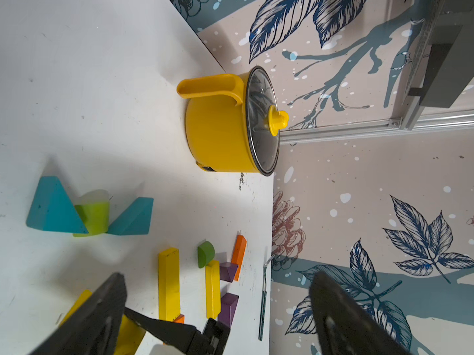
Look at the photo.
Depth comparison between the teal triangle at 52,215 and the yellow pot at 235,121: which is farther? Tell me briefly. the yellow pot
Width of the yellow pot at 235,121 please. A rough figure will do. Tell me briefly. Maybe 171 millimeters.
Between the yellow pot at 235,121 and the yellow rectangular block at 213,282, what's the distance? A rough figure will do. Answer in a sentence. My estimate is 282 millimeters.
